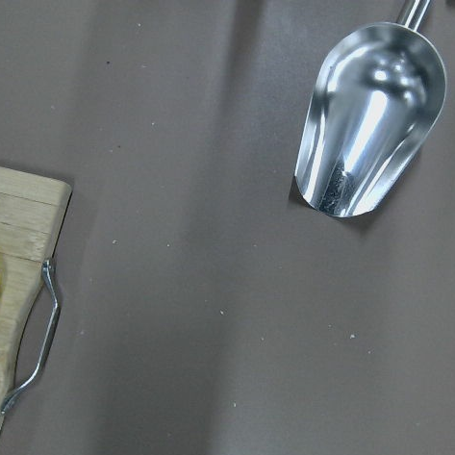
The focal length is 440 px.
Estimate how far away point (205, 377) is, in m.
0.339
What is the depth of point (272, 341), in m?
0.344
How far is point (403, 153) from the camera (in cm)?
34.2
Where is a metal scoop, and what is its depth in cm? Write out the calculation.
Pixel: (371, 121)
Endpoints: (315, 82), (431, 128)
Size in pixels = sqrt((431 - 315)^2 + (128 - 82)^2) = 125 px
True size ≈ 9.4 cm
Depth = focal length * true size / size in pixels = 440 * 9.4 / 125 = 33.1 cm
